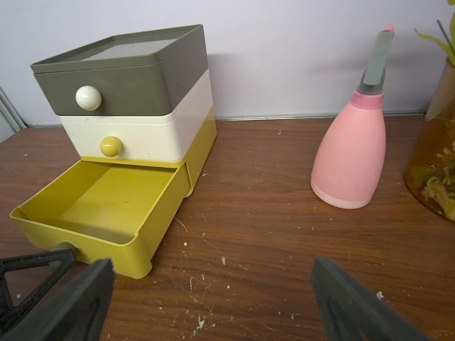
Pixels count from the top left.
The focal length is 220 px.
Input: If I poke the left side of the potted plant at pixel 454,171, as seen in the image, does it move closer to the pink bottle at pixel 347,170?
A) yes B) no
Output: B) no
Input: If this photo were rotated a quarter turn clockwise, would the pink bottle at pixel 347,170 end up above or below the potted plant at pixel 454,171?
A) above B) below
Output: A) above
